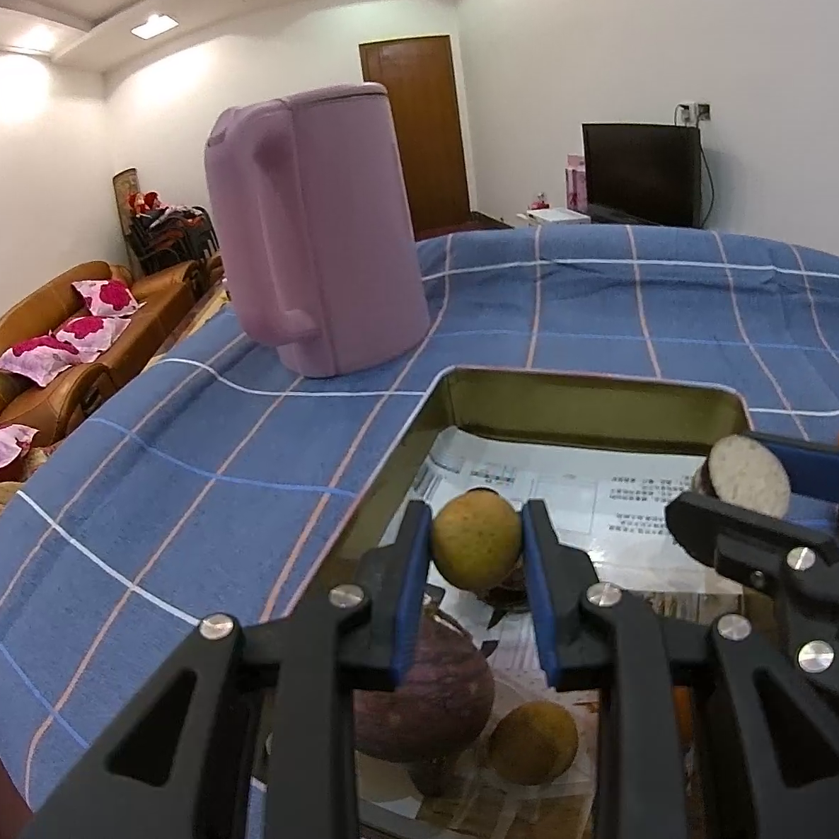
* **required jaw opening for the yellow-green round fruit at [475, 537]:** 0.026m
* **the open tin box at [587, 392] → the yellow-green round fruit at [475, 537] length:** 0.120m
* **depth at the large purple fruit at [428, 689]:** 0.090m
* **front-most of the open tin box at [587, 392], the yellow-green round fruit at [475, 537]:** the yellow-green round fruit
